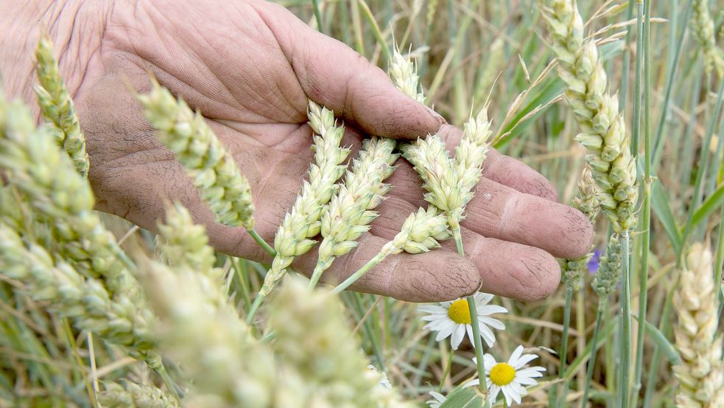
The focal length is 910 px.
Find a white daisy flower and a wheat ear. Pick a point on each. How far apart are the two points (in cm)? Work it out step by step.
White daisy flower: pixel (462, 320), depth ≈ 38.3 cm
Wheat ear: pixel (307, 198), depth ≈ 36.3 cm
Gap across the image ≈ 8.2 cm
Depth gap = 38.3 − 36.3 = 2.0 cm
Distance = √(gap across the image² + depth gap²) = √(8.2² + 2.0²) = 8.4 cm
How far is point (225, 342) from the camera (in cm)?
20.9
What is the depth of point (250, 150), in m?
0.426
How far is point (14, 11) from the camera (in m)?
0.417
